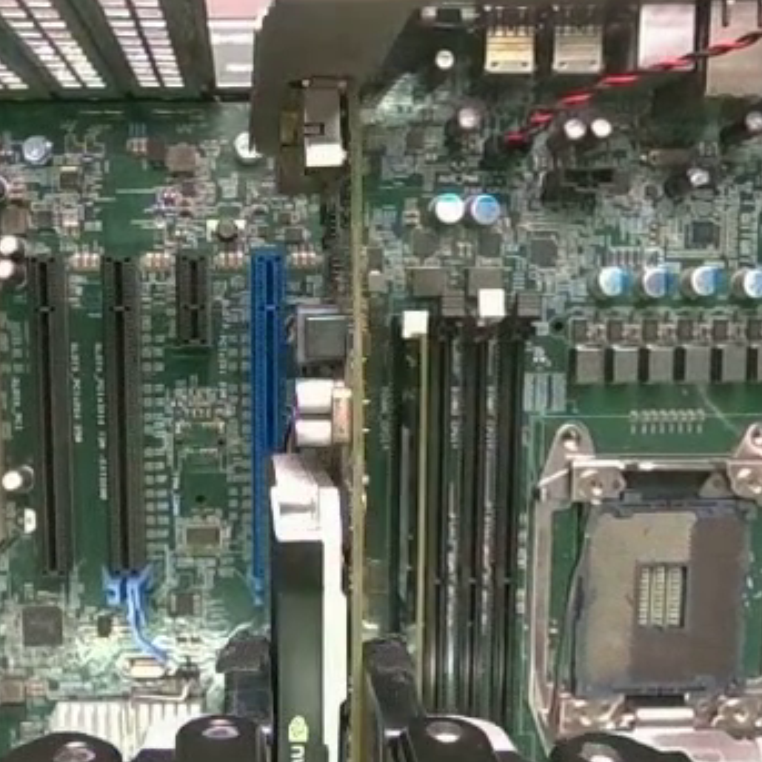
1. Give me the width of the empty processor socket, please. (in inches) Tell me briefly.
Maybe 1.9 in.
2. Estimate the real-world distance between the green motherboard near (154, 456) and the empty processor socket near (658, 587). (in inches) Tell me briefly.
They're about 6.1 in apart.
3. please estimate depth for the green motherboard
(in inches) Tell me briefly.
Looks like 10.0 in.
